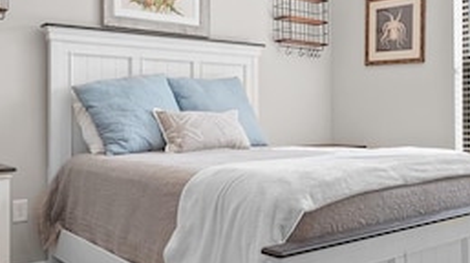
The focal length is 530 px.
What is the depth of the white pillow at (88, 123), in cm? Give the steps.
Endpoints: (74, 97), (100, 154)
True size ≈ 36.6 cm
Apparent size = √((100 - 74)² + (154 - 97)²) = 63 px
Distance from the camera = focal length × true size / apparent size = 530 × 36.6 / 63 = 307.9 cm
